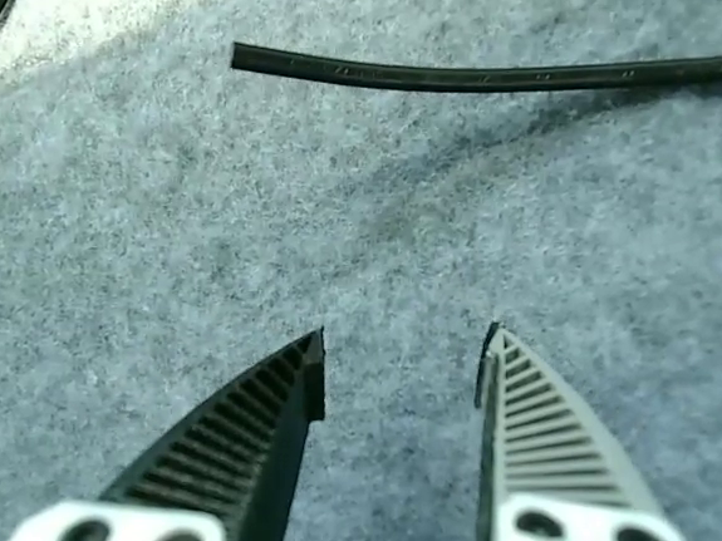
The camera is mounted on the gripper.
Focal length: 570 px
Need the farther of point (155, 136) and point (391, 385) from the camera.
Point (155, 136).
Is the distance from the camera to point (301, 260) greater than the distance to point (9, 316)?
No.
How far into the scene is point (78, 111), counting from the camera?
0.176 m.
